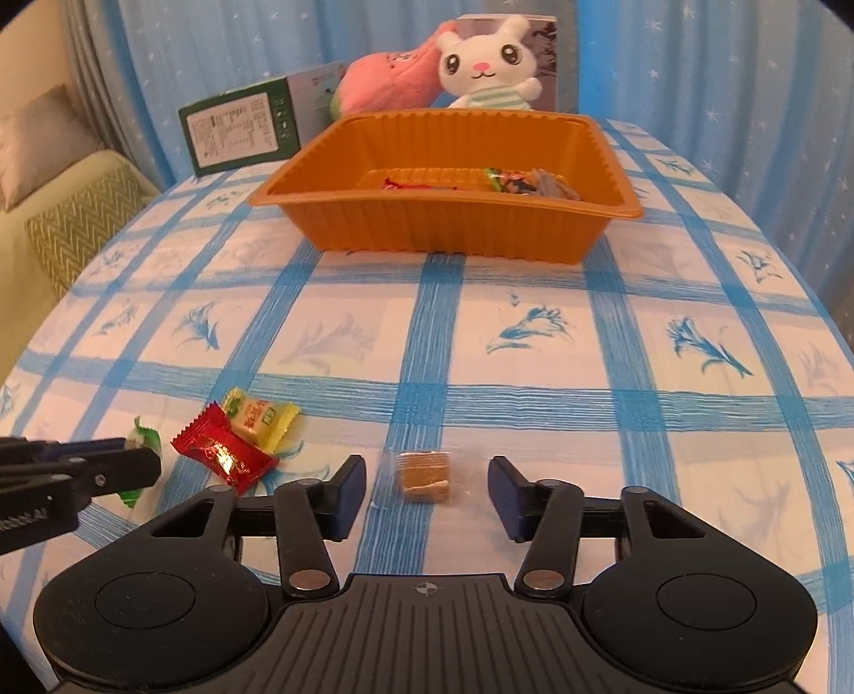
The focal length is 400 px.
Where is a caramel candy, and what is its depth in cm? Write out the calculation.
Pixel: (425, 473)
Edge pixels: (423, 451), (424, 502)
Size in pixels = sqrt((424 - 423)^2 + (502 - 451)^2) = 51 px
Actual size: about 2.2 cm
Distance from the camera = focal length * actual size / size in pixels = 400 * 2.2 / 51 = 17.3 cm
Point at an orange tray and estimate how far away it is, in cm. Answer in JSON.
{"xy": [401, 138], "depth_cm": 38.0}
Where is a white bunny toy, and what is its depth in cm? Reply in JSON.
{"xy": [490, 71], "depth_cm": 37.4}
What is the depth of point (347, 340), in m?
0.243
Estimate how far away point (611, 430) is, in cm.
18.5
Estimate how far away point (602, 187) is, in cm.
26.1
